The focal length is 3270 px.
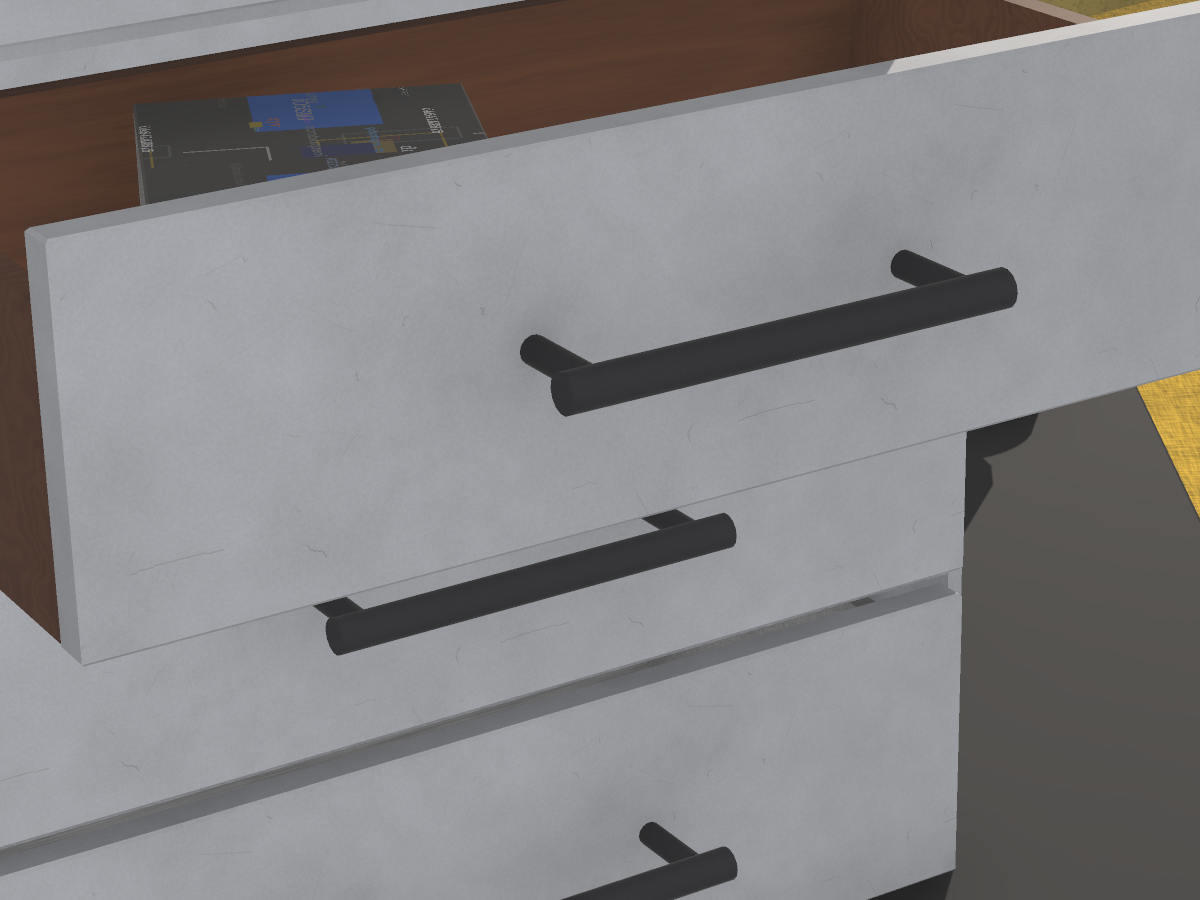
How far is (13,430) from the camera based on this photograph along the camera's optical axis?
2.536 feet

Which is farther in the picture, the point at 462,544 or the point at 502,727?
the point at 502,727

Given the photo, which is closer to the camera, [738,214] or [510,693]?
[738,214]

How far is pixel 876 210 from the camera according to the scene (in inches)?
33.33

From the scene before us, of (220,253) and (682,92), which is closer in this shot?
(220,253)

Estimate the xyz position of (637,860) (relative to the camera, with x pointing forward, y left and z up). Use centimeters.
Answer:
(104.5, -1.2, -13.1)

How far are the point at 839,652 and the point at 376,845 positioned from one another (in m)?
0.173

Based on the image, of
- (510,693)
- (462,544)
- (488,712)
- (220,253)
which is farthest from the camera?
(488,712)

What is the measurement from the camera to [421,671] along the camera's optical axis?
97.5 cm

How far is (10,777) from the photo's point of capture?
2.988 ft

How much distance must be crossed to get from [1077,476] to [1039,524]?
58 mm

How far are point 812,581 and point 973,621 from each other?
292mm

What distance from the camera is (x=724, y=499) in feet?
3.338

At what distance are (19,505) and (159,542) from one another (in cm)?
4.1

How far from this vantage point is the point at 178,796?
37.69 inches

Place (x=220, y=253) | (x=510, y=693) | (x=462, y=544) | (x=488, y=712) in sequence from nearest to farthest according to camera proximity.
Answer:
1. (x=220, y=253)
2. (x=462, y=544)
3. (x=510, y=693)
4. (x=488, y=712)

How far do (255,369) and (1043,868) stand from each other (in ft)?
1.554

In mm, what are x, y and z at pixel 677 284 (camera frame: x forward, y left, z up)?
(820, -19, 42)

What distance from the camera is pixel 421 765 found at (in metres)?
0.987

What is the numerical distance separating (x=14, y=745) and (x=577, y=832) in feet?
0.656

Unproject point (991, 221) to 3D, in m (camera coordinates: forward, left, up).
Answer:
(0.869, -0.104, 0.061)

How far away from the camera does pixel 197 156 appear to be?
0.863m

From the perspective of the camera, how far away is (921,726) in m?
1.094
